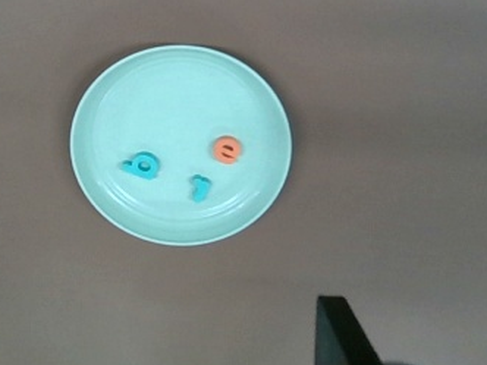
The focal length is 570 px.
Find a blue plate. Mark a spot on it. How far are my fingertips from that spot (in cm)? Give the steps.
Where the fingertips would meet: at (155, 308), depth: about 16.4 cm
Blue plate: at (157, 166), depth: about 53.4 cm
Ahead = object depth - fingertip depth = 53.4 - 16.4 = 37.0 cm
Right of the fingertips: about -2.2 cm
Down from the fingertips: about 0.1 cm
Total distance = sqrt(ahead^2 + right^2 + down^2) = sqrt(37.0^2 + (-2.2)^2 + 0.1^2) = 37.1 cm
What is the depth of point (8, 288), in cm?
59.5
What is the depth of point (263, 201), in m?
0.528
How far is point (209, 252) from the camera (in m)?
0.573
